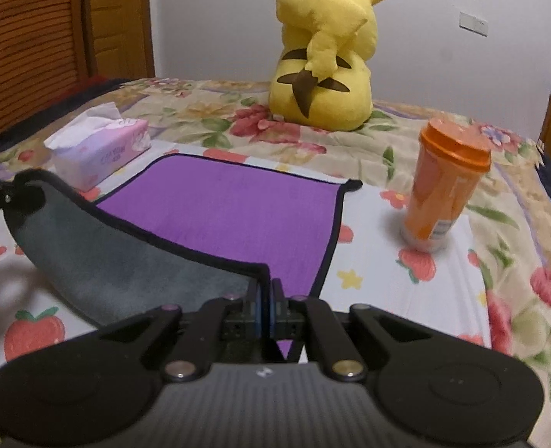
For the spot at (85, 285) versus the spot at (401, 195), the deeper object is the spot at (401, 195).
The range from the camera to the spot at (295, 190) is 14.3 inches.
The camera depth at the spot at (485, 329) is 8.3 inches.
From the lens, the spot at (138, 216) is about 12.2 inches away.
In the real scene, the spot at (85, 285) and the spot at (34, 318) are separated by 3.8 inches, point to point.
